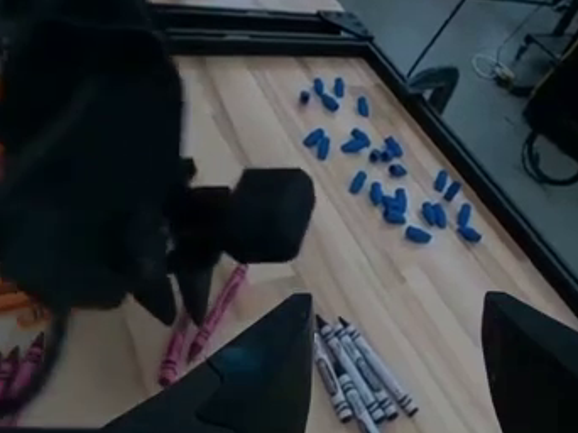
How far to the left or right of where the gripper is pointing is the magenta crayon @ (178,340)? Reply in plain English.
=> 123 millimeters left, more or less.
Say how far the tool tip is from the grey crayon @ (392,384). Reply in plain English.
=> About 306 millimeters straight-line.
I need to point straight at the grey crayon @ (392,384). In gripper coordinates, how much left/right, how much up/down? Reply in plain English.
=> It's 23 millimeters right and 196 millimeters down.
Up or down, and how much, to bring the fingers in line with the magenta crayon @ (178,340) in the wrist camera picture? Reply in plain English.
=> Roughly 150 millimeters down.
